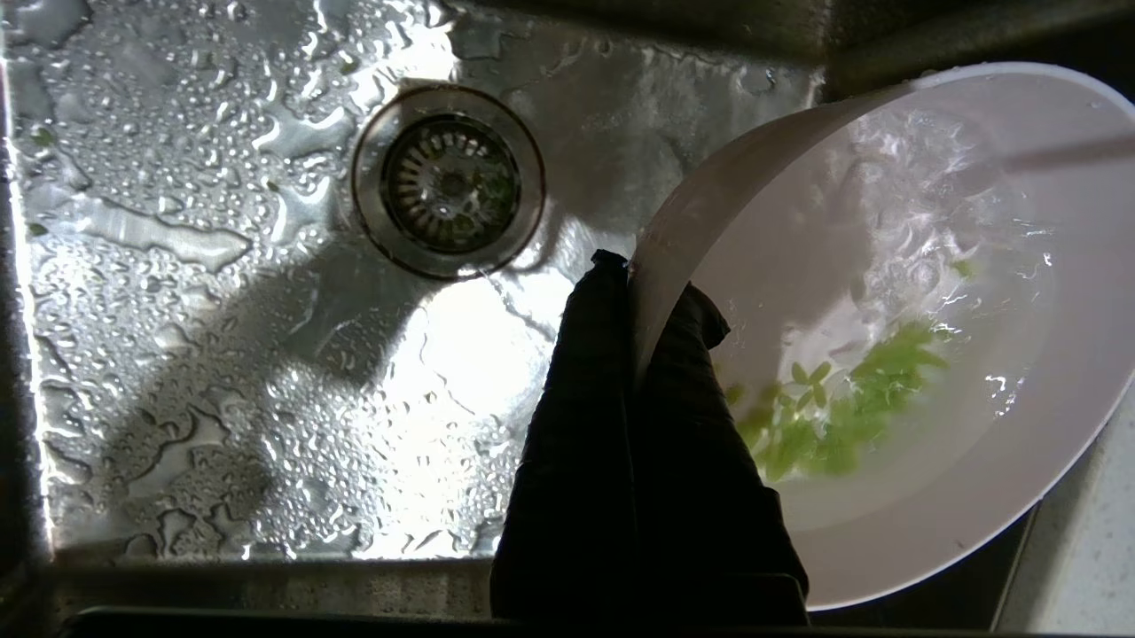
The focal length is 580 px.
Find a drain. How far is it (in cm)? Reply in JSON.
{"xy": [447, 187], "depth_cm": 35.8}
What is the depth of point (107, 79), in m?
0.305
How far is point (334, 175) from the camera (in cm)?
34.3
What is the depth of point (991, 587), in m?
0.255
